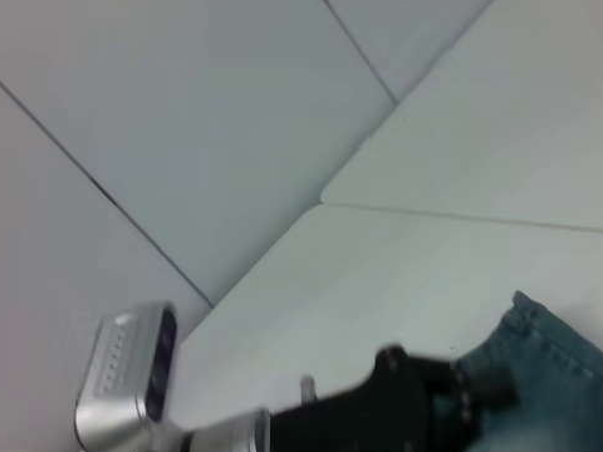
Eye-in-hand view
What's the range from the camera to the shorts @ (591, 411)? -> 19.4 in
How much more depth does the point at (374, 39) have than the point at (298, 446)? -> 23.6 in
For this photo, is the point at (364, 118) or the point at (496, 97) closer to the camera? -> the point at (496, 97)
